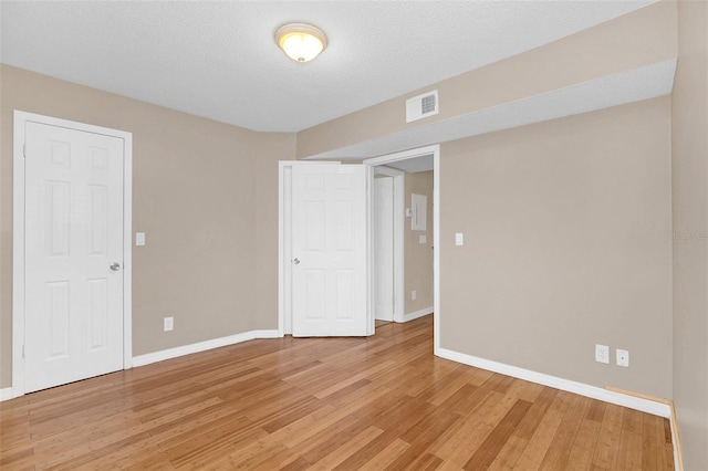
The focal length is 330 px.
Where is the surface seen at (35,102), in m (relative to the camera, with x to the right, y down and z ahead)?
(-2.52, -1.05, 2.65)

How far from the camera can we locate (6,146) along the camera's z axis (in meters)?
2.52

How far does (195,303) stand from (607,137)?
401cm

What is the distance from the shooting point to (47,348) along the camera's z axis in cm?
268

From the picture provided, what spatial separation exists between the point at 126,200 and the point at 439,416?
10.5 ft

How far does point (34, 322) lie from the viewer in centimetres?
263

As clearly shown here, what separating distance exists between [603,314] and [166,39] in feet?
11.8

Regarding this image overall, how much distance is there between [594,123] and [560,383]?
2.02 metres

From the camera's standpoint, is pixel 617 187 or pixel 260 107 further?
pixel 260 107

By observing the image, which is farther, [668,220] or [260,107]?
[260,107]

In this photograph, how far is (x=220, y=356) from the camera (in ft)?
11.3

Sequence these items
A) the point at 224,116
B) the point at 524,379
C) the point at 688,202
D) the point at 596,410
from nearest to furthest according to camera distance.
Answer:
1. the point at 688,202
2. the point at 596,410
3. the point at 524,379
4. the point at 224,116

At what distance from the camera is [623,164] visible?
2.39 metres

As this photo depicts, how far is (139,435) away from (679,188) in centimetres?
340

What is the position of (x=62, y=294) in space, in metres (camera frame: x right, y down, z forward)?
(-2.40, 0.49, 2.76)

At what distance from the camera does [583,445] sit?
1.94 m

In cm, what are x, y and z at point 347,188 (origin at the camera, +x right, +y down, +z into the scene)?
(-7, -58, 410)

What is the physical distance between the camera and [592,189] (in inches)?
99.2

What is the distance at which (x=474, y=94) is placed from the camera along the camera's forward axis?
2.57 m

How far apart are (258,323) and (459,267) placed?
2463mm

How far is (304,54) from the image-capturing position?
2.16 meters

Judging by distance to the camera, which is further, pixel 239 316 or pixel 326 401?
pixel 239 316

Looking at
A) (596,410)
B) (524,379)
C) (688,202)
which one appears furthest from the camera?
(524,379)
